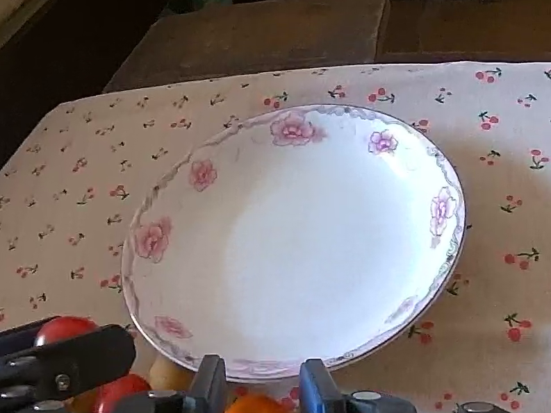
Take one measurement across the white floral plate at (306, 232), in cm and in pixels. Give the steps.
Actual size ≈ 17.8 cm
Opposite edges: (122, 275), (464, 208)
Apparent size = √((464 − 122)² + (275 − 208)²) = 349 px
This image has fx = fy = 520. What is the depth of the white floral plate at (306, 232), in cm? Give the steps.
Depth = focal length × actual size ÷ apparent size = 520 × 17.8 ÷ 349 = 26.5 cm
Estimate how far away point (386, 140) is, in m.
0.289
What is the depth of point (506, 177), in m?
0.276
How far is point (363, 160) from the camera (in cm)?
30.0
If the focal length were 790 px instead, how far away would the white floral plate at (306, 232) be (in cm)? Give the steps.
Depth = focal length × actual size ÷ apparent size = 790 × 17.8 ÷ 349 = 40.3 cm
